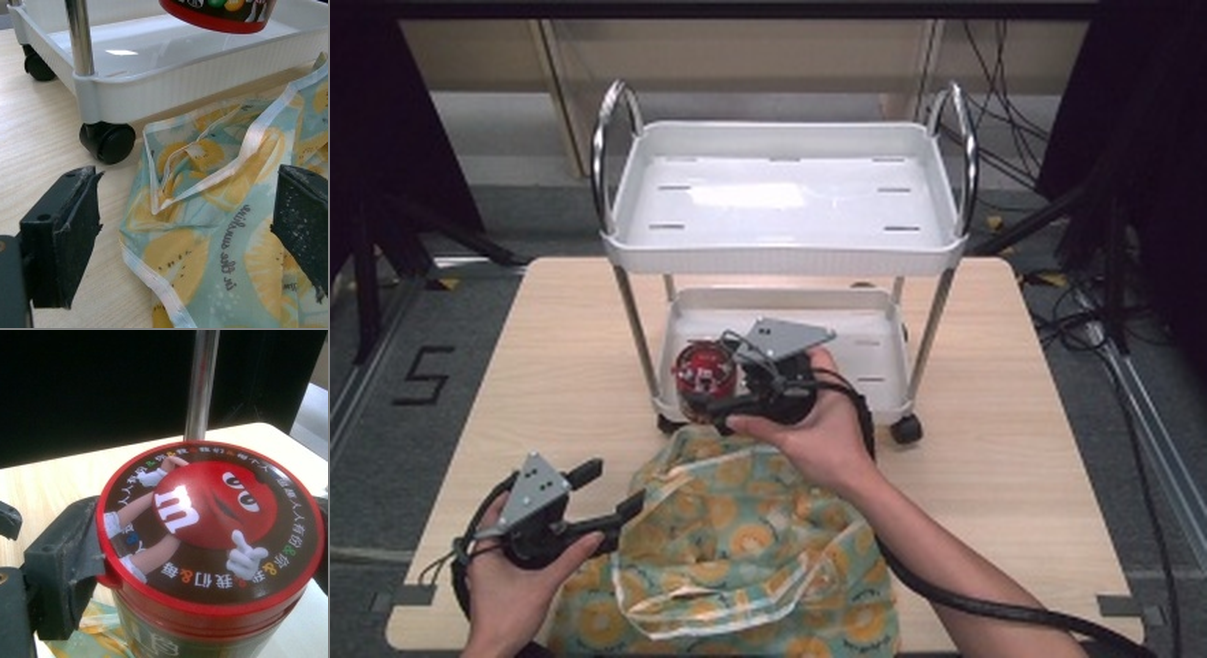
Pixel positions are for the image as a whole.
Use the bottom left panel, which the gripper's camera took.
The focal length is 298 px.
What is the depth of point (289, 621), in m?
0.215
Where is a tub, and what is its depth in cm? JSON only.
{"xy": [208, 528], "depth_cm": 7.6}
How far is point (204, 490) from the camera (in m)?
0.085
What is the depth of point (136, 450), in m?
0.446
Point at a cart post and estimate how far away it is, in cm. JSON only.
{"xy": [202, 382], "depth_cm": 14.3}
